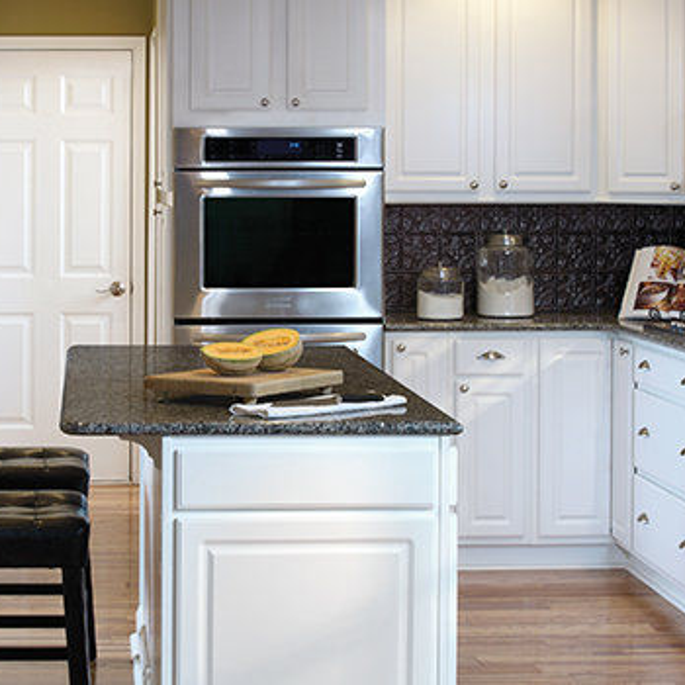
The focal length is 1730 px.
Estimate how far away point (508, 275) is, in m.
5.96
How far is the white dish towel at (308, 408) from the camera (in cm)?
342.0
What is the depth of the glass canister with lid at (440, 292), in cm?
591.0
